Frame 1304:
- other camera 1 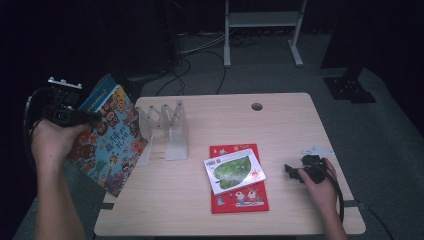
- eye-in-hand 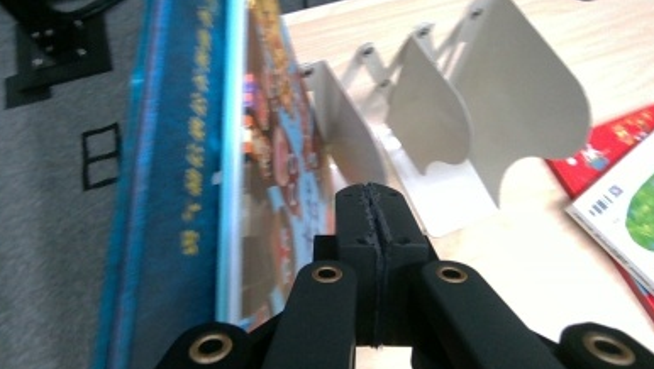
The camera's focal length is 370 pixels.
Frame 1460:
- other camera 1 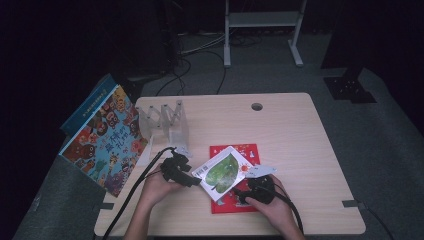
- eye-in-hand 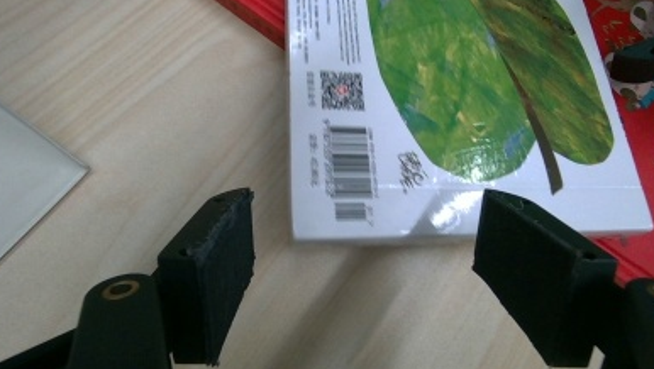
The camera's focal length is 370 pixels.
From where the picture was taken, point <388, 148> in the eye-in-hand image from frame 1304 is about 42.0 centimetres away.
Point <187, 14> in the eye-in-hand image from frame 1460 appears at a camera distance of 15.1 centimetres.
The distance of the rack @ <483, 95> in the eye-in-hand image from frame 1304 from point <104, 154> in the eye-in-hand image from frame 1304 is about 113.5 centimetres.
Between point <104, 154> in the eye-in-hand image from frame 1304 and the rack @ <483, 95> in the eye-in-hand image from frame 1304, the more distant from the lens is point <104, 154> in the eye-in-hand image from frame 1304.
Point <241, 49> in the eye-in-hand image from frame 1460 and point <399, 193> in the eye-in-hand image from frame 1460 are 8.8 centimetres apart.
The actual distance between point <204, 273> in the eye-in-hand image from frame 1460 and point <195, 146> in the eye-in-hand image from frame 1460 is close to 8.1 centimetres.
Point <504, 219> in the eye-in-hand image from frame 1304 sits 39.0 centimetres from the camera.
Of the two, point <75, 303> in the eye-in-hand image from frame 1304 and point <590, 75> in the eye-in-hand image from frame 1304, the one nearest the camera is point <590, 75> in the eye-in-hand image from frame 1304.
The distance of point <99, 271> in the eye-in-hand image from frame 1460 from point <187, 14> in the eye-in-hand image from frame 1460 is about 10.4 centimetres.
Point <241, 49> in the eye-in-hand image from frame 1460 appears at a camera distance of 15.0 centimetres.
